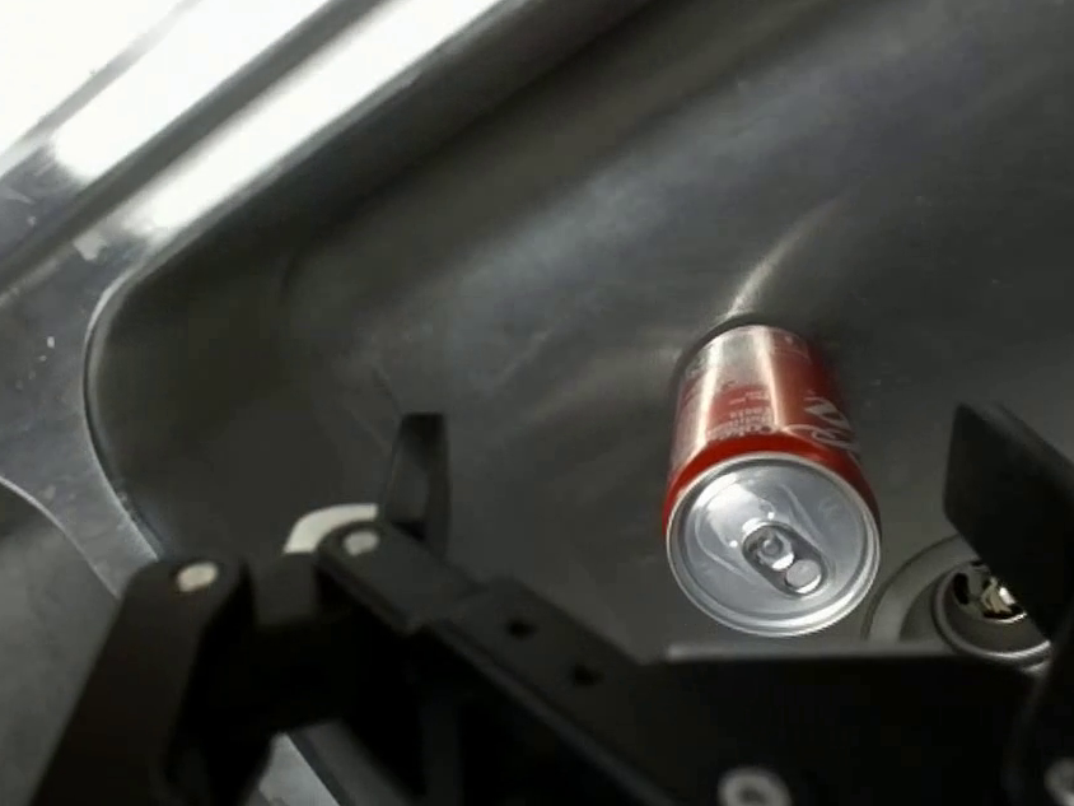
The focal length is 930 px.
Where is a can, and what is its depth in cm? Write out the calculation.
Position in the image: (771, 529)
Edge pixels: (664, 512), (858, 455)
Size in pixels = sqrt((858 - 664)^2 + (512 - 455)^2) = 202 px
Actual size ≈ 5.3 cm
Distance = focal length * actual size / size in pixels = 930 * 5.3 / 202 = 24.4 cm
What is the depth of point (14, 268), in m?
0.240
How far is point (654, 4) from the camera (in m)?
0.302
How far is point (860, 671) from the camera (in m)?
0.091
